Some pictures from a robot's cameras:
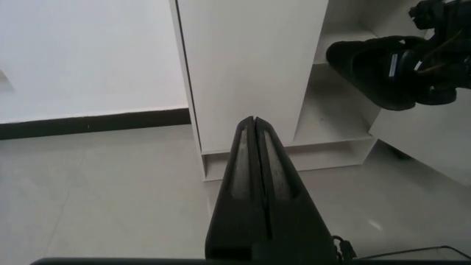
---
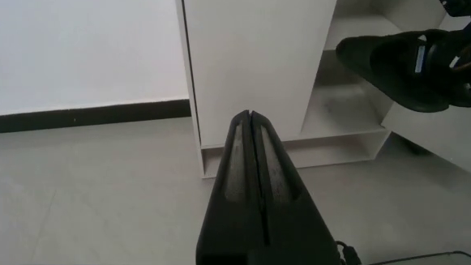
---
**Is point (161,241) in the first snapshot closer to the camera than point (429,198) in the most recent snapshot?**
Yes

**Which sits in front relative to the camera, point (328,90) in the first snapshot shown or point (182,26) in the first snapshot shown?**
Point (182,26) in the first snapshot shown

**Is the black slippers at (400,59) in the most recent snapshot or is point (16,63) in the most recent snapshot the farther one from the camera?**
Point (16,63) in the most recent snapshot

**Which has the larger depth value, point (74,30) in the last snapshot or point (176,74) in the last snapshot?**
Point (176,74) in the last snapshot

